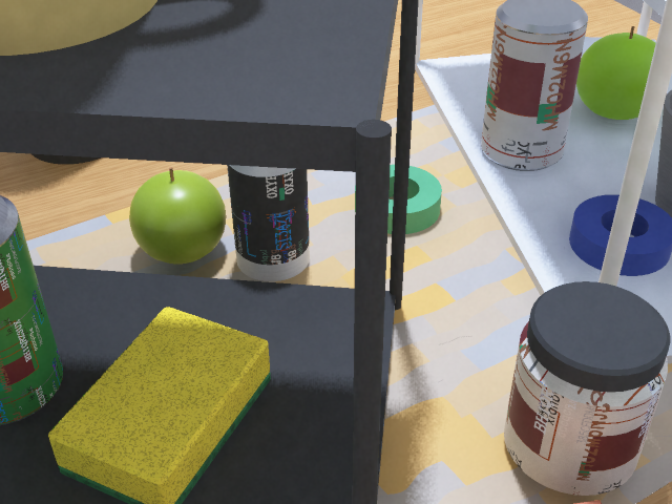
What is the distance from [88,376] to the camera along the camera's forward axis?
514 millimetres

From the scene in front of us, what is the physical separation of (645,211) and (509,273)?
0.351 ft

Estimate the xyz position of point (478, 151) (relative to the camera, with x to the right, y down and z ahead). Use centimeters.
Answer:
(11.7, -8.2, 71.6)

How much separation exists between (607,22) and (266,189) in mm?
540

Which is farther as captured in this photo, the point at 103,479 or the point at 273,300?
the point at 273,300

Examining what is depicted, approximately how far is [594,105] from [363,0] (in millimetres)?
511

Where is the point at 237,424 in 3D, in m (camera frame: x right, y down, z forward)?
(-0.055, 0.096, 0.483)

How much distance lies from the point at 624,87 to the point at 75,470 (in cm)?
51.5

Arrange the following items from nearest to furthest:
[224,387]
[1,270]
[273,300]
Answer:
[1,270] → [224,387] → [273,300]

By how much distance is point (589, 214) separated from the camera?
615 millimetres

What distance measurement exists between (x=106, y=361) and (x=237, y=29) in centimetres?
32.1

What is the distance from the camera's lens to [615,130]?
29.12 inches

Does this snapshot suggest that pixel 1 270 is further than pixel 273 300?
No

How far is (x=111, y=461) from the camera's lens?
42.7cm

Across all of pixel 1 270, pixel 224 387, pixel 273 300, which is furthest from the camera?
pixel 273 300

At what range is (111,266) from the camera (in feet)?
2.02

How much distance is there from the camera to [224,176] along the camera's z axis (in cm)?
70.3

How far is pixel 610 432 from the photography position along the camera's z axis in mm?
425

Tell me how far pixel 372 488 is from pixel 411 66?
0.25 metres

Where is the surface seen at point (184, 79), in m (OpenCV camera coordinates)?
(-0.040, -0.046, 0.229)

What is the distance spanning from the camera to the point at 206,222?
0.58 metres

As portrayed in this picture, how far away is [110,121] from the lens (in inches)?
8.50
